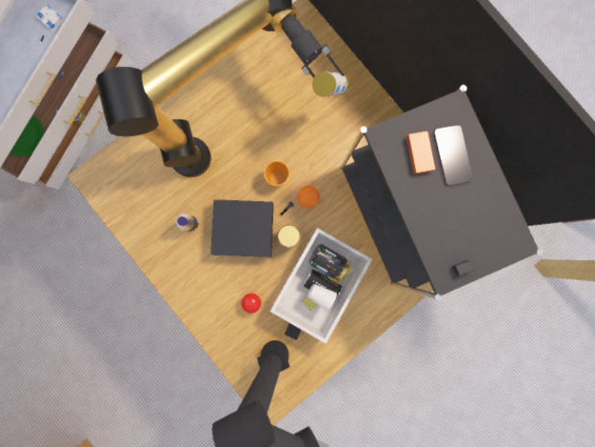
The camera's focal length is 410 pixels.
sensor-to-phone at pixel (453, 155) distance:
0.980 meters
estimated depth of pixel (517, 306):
2.274 meters
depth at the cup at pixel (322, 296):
1.267 meters
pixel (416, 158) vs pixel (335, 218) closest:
pixel (416, 158)
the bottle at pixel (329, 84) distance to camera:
1.023 meters
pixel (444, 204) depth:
0.979 meters
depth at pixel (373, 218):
1.400 meters
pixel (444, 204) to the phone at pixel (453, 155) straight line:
0.120 meters
